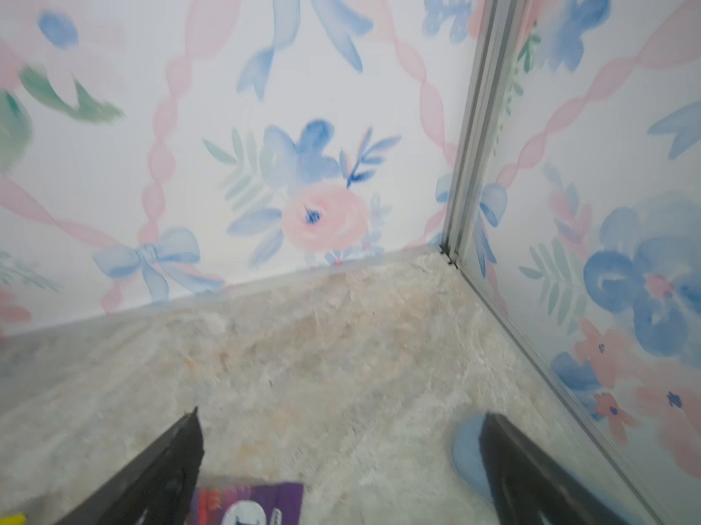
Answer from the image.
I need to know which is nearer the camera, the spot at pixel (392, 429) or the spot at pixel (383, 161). the spot at pixel (392, 429)
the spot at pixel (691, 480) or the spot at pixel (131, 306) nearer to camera the spot at pixel (691, 480)
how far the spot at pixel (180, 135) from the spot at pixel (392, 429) around 41 cm
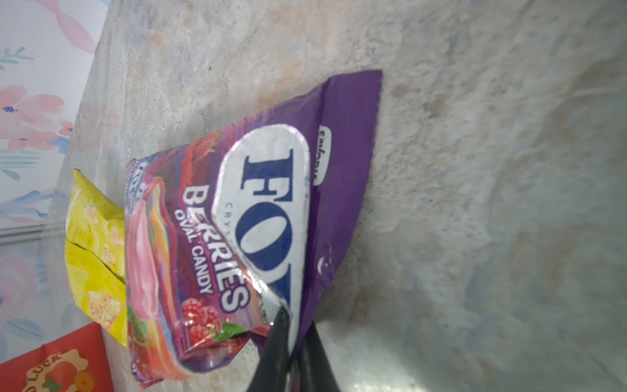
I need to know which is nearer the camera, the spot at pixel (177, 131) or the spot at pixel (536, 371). the spot at pixel (536, 371)
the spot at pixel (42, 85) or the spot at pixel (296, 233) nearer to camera the spot at pixel (296, 233)
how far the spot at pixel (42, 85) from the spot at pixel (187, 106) around 33 cm
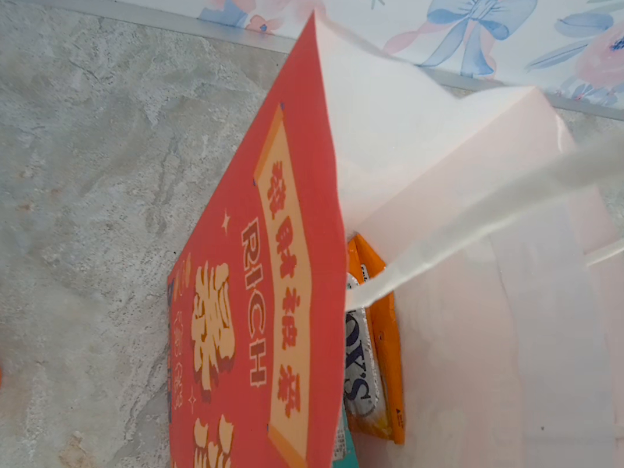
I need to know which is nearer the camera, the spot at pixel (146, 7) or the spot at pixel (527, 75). the spot at pixel (146, 7)
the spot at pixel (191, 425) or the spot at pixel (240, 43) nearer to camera the spot at pixel (191, 425)
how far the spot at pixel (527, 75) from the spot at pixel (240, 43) around 44 cm
